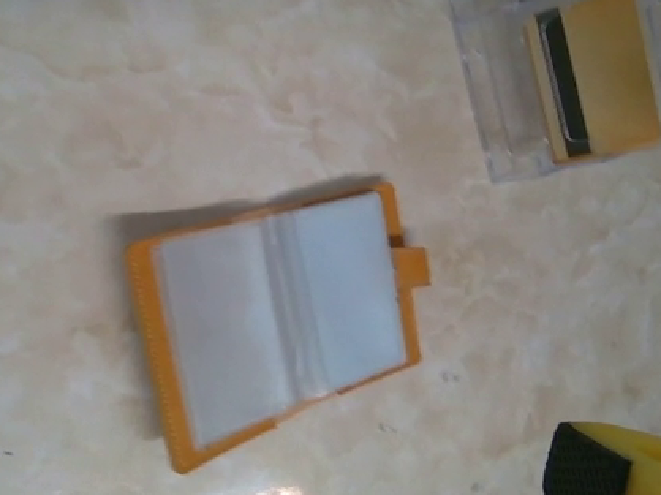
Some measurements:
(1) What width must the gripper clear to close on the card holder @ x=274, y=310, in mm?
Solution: about 100 millimetres
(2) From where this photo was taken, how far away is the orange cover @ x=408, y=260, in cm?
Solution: about 33.2 centimetres
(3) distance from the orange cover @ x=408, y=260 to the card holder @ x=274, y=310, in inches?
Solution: about 3.3 inches
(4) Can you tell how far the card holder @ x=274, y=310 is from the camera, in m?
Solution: about 0.302 metres
